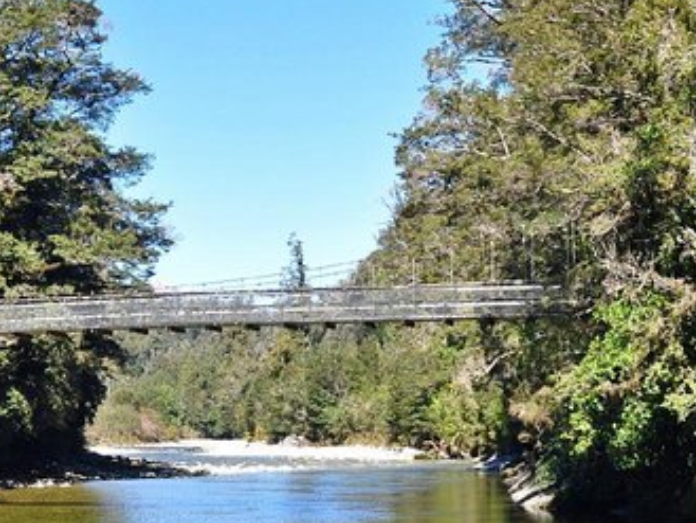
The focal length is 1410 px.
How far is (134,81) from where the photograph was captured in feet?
179

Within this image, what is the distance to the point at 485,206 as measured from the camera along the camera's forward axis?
1394 inches

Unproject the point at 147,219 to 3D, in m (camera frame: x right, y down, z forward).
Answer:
(-7.63, -1.60, 53.03)

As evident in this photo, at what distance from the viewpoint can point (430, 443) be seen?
72470mm

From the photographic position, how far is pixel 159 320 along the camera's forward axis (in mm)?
35145

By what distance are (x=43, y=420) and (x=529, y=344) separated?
28.5 meters

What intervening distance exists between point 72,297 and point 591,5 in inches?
822

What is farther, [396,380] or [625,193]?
[396,380]

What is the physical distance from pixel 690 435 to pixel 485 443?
1577 inches

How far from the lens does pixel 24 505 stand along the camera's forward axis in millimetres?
35089

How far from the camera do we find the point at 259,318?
113ft

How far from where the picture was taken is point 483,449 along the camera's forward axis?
2540 inches

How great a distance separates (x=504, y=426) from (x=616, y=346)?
81.8 ft

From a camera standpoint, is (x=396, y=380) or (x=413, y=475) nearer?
(x=413, y=475)

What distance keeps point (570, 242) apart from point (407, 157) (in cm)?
1546

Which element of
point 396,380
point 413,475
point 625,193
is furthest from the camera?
point 396,380

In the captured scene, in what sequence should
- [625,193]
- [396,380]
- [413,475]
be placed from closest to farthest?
[625,193], [413,475], [396,380]

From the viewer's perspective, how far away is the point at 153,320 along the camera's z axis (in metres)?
35.0

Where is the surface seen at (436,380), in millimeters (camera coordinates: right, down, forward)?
(3867, 5260, 63266)

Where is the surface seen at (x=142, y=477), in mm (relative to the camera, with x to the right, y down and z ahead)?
(-7970, 8370, 54245)

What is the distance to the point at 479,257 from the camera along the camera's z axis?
140 feet

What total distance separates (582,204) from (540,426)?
1287 cm
